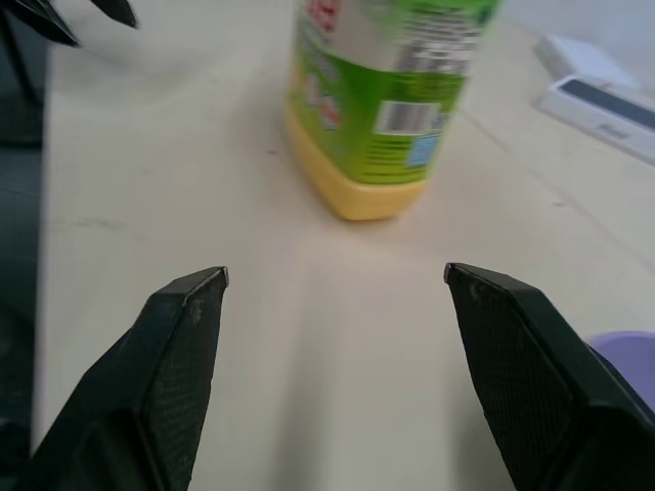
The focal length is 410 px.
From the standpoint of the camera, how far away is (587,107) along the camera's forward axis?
1.305 ft

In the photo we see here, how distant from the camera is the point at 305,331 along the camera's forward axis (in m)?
0.186

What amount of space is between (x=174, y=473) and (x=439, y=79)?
0.177 metres

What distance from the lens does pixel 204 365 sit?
0.080 m

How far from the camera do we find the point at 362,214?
228 millimetres

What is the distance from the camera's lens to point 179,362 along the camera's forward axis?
0.067 m

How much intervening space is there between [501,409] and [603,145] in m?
0.416

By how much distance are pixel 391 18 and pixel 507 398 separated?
0.146 metres

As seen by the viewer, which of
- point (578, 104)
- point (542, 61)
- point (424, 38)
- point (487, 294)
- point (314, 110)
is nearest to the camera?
point (487, 294)

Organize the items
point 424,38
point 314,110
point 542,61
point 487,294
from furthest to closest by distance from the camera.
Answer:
point 542,61
point 314,110
point 424,38
point 487,294

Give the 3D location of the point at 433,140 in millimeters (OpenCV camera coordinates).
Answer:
(57, -53, 206)

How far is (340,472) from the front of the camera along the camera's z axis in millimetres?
147

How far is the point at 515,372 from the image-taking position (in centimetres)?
6.9

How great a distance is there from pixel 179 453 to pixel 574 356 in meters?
0.065

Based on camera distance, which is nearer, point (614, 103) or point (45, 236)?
point (45, 236)

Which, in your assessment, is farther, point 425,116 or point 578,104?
point 578,104

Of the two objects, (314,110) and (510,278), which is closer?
(510,278)

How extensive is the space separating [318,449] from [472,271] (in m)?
0.099

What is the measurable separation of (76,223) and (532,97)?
45.6 cm

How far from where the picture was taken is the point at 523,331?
6.7 cm

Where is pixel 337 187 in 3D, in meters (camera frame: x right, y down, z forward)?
(0.008, -0.031, 0.218)

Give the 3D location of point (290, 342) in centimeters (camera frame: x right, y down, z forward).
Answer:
(-1.5, 4.4, 18.2)

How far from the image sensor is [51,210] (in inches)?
8.07
